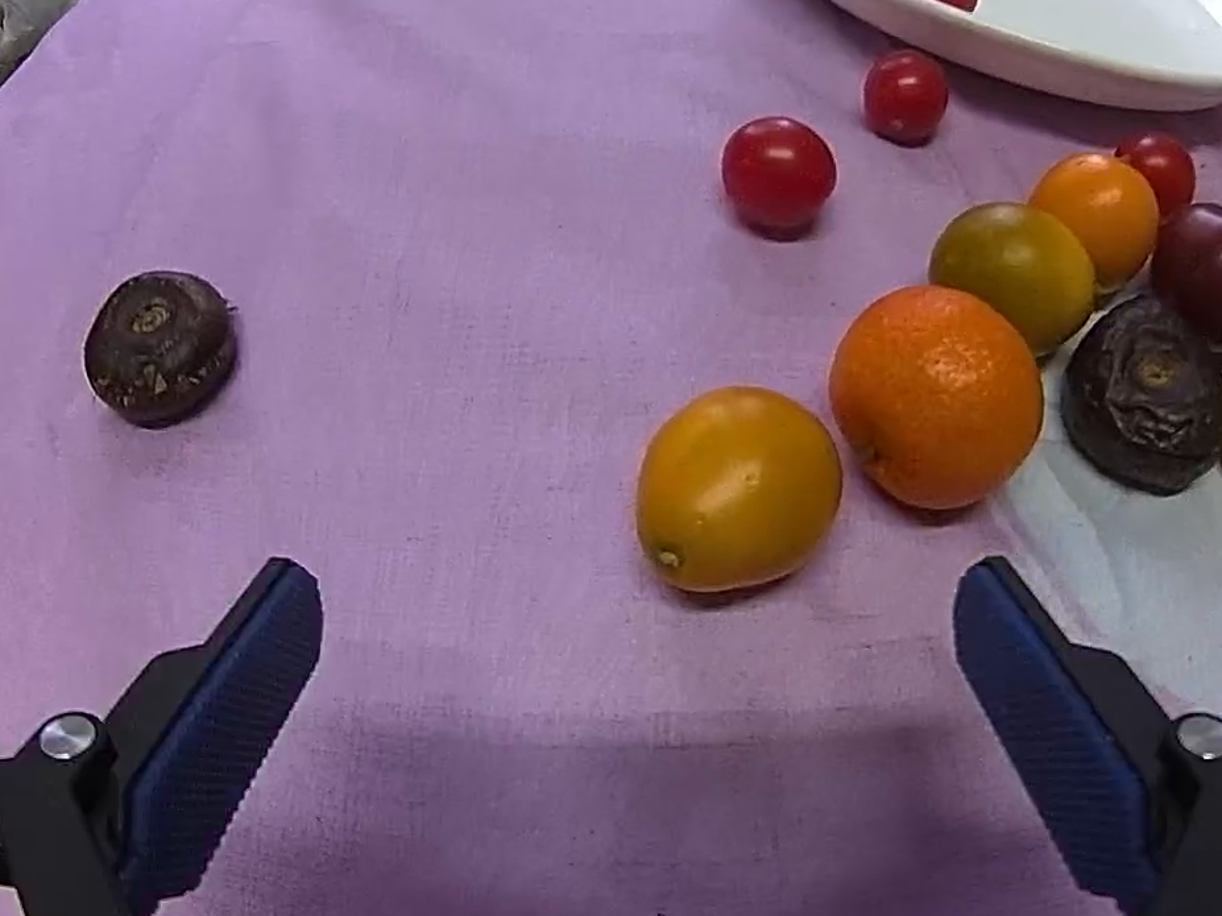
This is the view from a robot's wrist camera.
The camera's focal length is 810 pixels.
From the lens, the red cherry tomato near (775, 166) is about 20.4 cm away.
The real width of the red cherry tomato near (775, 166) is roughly 3.0 cm.
